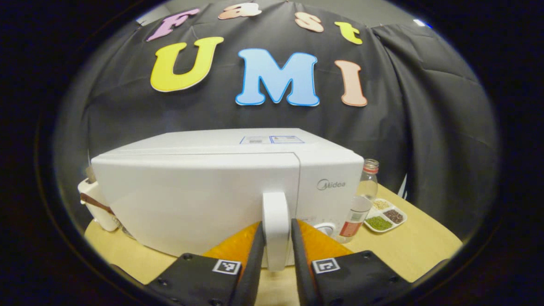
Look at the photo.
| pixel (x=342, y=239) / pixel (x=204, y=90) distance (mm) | 743 |
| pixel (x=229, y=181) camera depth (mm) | 134 |
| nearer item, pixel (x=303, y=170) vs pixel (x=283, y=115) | pixel (x=303, y=170) |
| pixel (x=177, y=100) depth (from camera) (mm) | 494 |
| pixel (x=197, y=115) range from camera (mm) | 543 |
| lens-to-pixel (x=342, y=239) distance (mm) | 272 |
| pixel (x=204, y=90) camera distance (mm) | 518 |
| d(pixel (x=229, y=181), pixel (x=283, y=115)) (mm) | 550 |
